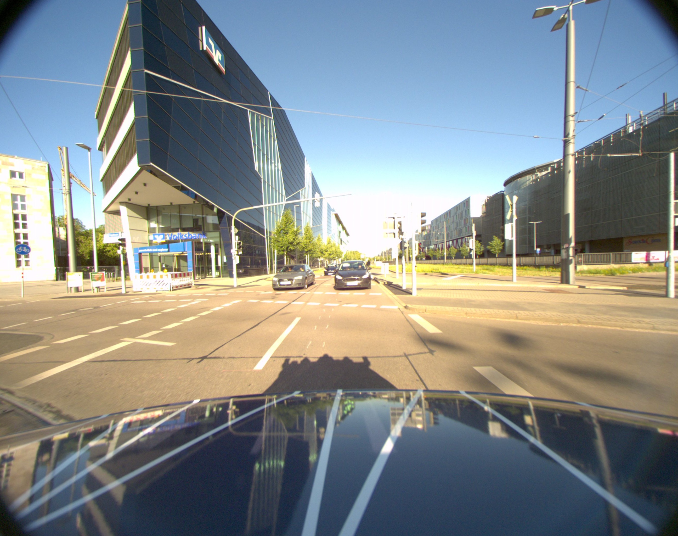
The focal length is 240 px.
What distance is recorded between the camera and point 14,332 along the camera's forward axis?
6.57 m

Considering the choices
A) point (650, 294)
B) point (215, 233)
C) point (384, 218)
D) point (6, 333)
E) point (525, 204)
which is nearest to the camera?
point (6, 333)

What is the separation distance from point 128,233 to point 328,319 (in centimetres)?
2894

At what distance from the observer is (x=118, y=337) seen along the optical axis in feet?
18.1

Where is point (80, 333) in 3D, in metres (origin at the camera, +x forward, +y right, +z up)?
(6.04, -6.57, -1.58)

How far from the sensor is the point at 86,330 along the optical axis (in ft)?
20.9

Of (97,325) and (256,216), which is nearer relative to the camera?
(97,325)

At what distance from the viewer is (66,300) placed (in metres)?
12.2

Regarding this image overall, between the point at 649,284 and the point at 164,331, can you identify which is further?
the point at 649,284

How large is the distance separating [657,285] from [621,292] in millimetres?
3292

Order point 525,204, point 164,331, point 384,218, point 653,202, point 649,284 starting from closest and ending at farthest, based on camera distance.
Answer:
point 164,331, point 649,284, point 384,218, point 653,202, point 525,204

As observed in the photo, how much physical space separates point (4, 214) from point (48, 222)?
334cm

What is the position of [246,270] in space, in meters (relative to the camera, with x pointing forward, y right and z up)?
(25.84, -10.18, -0.01)

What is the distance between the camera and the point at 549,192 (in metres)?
60.7

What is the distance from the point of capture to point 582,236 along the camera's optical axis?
57.1 meters

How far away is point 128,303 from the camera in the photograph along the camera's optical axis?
10.3 m

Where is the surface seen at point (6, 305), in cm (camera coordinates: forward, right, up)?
(1110, -1557, -164)

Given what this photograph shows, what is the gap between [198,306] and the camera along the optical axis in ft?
29.7

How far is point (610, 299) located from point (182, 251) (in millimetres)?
31872

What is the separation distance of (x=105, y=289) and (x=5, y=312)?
7.28 m

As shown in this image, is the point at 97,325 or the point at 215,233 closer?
the point at 97,325

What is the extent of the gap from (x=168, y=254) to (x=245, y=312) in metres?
28.1

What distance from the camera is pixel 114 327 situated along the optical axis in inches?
255
